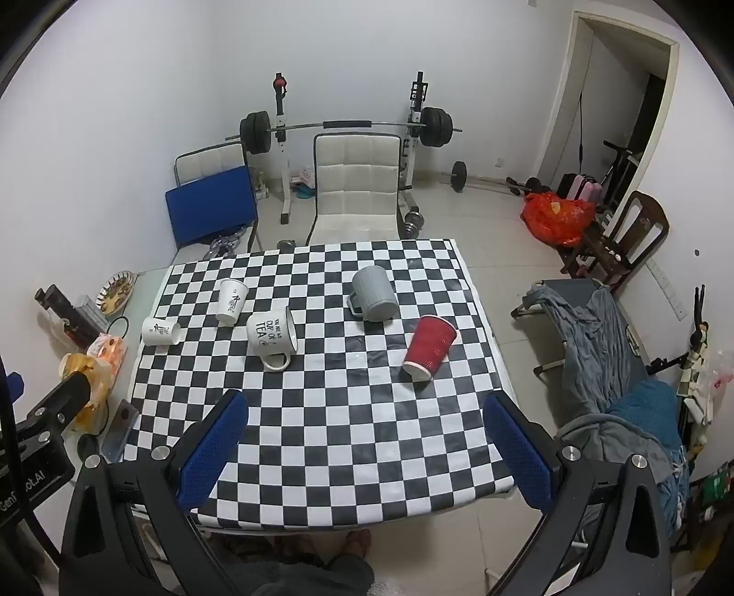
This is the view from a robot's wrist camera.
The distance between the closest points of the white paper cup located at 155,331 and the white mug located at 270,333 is 21.6 centimeters.
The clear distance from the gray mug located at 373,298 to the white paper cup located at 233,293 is 24.1 centimeters.
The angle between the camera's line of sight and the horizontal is 52°.
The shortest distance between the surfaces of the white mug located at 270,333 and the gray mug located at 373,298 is 13.5 centimeters.
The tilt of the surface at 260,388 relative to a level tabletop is 0°.
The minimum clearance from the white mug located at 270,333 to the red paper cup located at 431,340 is 20.6 centimeters.
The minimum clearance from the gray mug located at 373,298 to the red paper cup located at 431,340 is 5.8 centimeters.
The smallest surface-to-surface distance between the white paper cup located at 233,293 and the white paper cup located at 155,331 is 11.0 centimeters.
